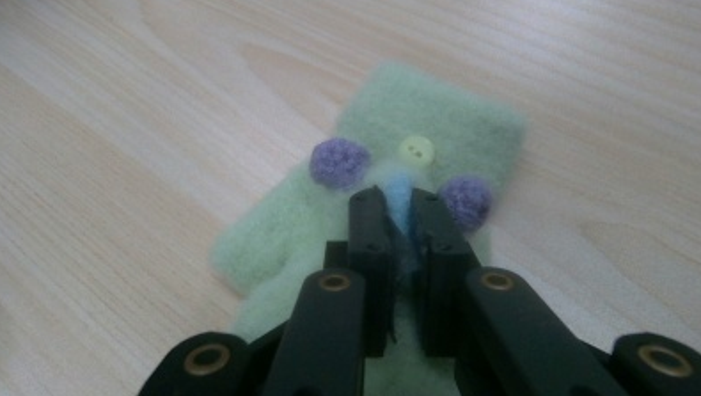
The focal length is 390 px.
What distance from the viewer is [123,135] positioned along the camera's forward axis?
152 mm

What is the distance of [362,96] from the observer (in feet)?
0.476

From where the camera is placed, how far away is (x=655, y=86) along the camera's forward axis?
0.459 ft

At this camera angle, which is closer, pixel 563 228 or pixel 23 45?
pixel 563 228

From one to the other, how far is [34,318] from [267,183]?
8.5 cm

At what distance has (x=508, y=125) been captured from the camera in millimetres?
132

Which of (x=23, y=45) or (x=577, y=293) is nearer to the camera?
(x=577, y=293)

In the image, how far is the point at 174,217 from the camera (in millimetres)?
135

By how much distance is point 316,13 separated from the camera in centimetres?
17.0

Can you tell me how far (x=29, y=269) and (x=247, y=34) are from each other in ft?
0.396

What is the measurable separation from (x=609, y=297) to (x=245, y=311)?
0.343ft

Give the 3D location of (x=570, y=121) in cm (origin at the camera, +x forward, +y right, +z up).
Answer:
(13.7, 7.9, 2.8)

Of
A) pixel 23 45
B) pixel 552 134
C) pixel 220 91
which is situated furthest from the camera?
pixel 23 45

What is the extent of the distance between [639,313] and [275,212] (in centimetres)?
11.0

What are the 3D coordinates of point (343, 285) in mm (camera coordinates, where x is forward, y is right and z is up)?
(69, -1, -15)

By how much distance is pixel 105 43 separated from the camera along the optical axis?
17.4 centimetres

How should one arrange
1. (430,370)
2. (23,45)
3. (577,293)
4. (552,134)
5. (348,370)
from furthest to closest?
1. (23,45)
2. (552,134)
3. (577,293)
4. (430,370)
5. (348,370)

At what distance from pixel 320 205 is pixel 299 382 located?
6.7cm

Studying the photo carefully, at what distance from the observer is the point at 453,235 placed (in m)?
0.079

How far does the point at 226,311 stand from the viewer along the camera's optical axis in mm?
119

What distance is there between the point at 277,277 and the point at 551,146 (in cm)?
10.3

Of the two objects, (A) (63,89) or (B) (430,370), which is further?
(A) (63,89)

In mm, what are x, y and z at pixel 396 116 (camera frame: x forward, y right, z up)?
(132, 16, 28)
